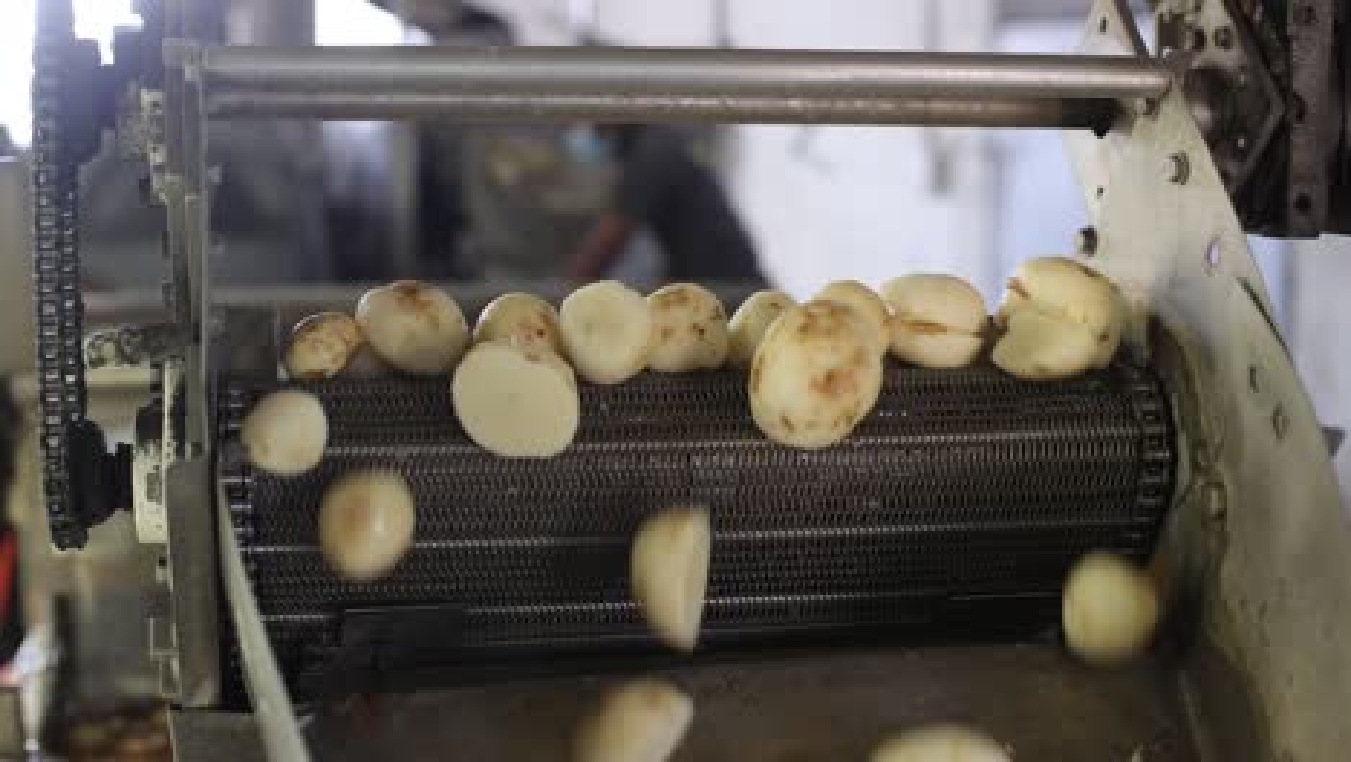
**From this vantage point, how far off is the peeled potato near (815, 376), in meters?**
Close to 1.456 m.

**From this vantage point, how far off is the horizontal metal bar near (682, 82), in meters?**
Close to 1.497 m.

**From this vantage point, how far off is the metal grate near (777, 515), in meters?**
Close to 1.515 m.

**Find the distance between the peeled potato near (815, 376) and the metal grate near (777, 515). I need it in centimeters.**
Roughly 10.2 cm in a straight line.

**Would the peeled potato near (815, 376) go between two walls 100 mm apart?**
yep

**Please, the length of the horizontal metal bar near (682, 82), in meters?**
About 0.564 m.

